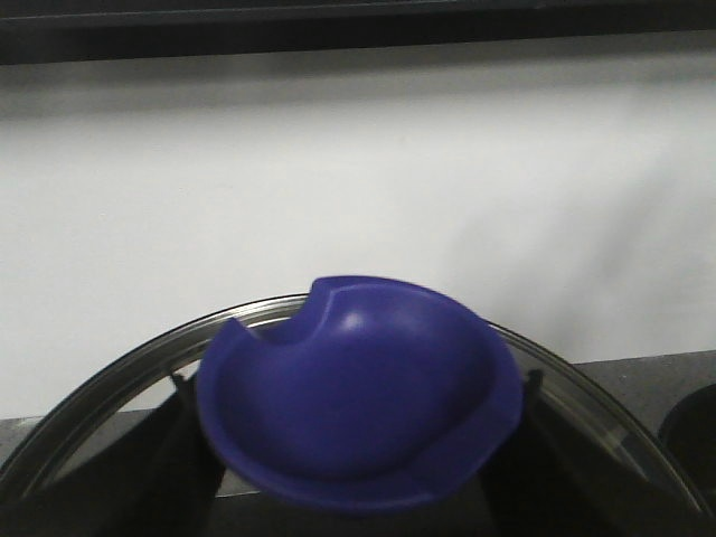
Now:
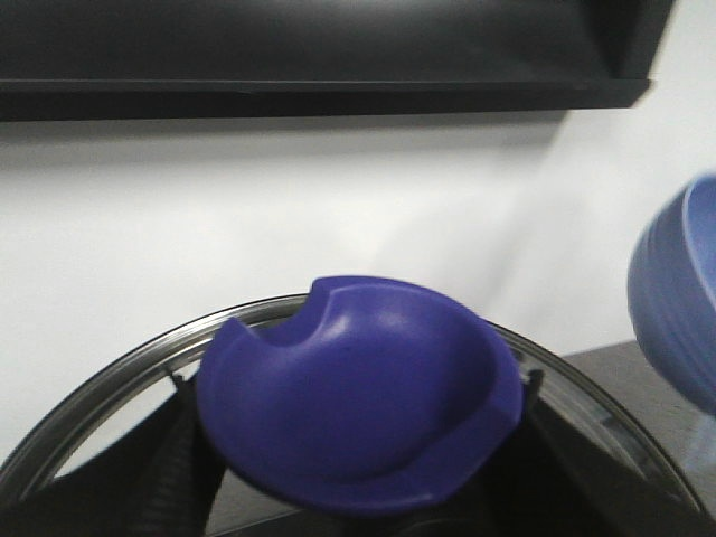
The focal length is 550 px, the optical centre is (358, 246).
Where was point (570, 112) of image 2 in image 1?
out of view
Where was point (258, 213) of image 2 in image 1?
[514, 152]
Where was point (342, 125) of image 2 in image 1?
[618, 53]
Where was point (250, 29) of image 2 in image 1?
out of view
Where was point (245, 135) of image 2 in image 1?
[512, 68]
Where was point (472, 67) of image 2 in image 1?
out of view
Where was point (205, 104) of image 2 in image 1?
[497, 28]
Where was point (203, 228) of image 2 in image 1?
[457, 167]
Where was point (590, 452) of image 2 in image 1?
on the gripper
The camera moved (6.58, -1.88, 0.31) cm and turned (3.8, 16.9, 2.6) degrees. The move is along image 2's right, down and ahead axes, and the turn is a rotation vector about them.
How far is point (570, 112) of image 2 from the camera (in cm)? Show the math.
Same point in image 1: out of view, so can't triangulate
Depth: about 50.4 cm
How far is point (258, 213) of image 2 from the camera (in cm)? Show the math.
Same point in image 1: (514, 152)
Lens distortion: small
With the camera's turn undone = (514, 152) rotated by (-3.8, -16.9, -2.6) degrees = (344, 189)
Parallax in x = 344 - 258 = 86 px
Pixels from centre = 344 - 358 = -14 px
Depth = (focal length * move right - pixels from centre * move ahead) / parallax = (550 * 6.58 - (-14) * 0.31) / 86 = (3619 - (-4.34)) / 86 = 3623.34 / 86 = 42.1 cm
